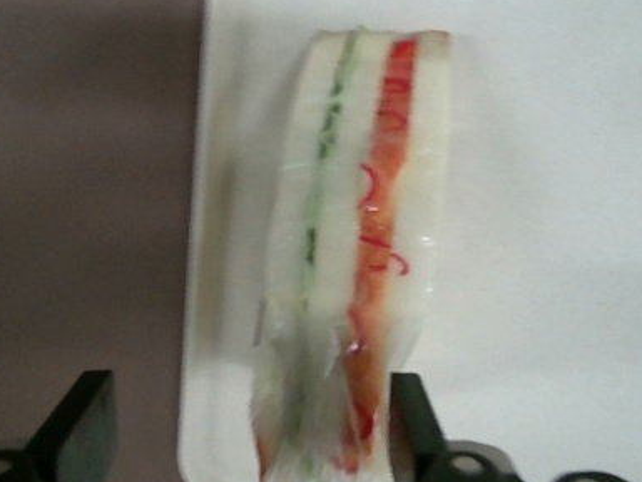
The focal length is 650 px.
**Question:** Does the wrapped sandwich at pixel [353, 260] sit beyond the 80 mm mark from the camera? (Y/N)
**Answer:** Y.

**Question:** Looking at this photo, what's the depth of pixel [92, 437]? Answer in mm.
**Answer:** 142 mm.

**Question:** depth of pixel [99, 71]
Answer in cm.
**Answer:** 23.4 cm.

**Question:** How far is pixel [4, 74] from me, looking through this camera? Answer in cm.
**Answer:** 23.5 cm.

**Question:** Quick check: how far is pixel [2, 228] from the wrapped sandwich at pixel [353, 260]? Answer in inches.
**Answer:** 6.5 in.

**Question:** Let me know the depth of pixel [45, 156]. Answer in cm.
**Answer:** 24.7 cm.

